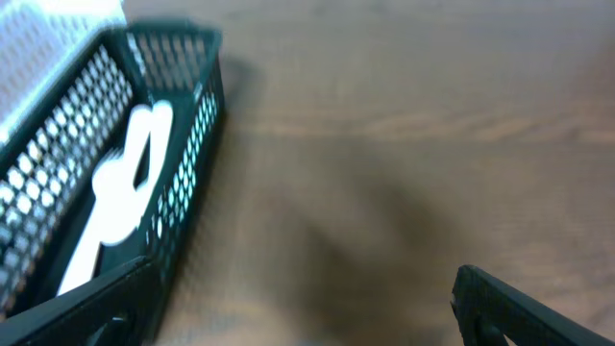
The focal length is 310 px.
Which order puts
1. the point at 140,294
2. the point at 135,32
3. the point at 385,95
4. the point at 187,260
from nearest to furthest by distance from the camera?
the point at 140,294, the point at 187,260, the point at 135,32, the point at 385,95

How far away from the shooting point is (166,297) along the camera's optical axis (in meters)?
0.242

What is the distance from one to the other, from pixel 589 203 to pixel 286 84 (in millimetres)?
332

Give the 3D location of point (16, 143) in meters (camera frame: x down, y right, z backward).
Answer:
(-0.020, -0.208, -0.224)

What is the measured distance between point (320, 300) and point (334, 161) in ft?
0.441

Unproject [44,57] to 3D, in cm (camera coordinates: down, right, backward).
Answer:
(-13.2, -29.9, -35.5)

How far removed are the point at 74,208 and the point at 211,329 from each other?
0.546 ft

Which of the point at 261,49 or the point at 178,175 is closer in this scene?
the point at 178,175

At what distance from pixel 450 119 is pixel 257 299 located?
0.902 feet

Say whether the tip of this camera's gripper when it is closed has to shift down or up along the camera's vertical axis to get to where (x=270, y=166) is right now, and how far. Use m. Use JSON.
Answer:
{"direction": "up", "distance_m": 0.040}

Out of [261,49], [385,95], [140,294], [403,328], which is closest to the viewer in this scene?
[140,294]

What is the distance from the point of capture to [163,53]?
0.327 metres

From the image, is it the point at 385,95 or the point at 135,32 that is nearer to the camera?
the point at 135,32

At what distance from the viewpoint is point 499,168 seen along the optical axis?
0.308 metres

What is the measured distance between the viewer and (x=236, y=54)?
16.70 inches

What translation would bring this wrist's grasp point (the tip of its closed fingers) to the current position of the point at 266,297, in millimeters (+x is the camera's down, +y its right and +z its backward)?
(63, -29, -148)

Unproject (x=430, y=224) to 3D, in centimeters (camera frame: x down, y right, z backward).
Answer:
(4.7, 11.1, -27.5)

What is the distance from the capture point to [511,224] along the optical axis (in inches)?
10.77

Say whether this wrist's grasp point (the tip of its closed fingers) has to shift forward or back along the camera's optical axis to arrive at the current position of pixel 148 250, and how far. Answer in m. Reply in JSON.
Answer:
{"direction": "forward", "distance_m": 0.107}

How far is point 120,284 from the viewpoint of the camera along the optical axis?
0.079 metres

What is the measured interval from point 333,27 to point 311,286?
0.370 metres

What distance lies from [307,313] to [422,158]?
0.616 ft

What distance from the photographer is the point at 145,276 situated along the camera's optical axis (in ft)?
0.297

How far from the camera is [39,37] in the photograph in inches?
13.72

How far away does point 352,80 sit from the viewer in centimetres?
38.8

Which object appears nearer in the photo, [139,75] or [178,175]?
[178,175]

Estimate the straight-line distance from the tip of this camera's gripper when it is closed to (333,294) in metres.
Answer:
0.162
